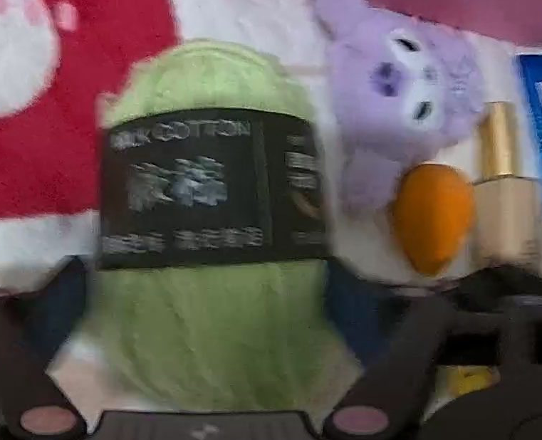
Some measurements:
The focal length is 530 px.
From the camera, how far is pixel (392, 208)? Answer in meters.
I'd say 0.248 m.
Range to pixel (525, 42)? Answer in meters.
Approximately 0.334 m.
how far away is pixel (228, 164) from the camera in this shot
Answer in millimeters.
133 mm or so.
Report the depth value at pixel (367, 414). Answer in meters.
The camera is 0.068 m from pixel (367, 414).
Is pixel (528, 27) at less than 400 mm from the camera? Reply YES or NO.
YES
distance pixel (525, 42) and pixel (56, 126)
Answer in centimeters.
They're about 31.8 cm apart.
